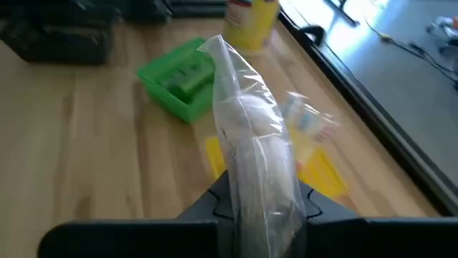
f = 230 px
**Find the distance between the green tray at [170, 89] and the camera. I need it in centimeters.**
~36.4 centimeters.

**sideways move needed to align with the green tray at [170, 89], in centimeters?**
Left 11.0 centimeters.

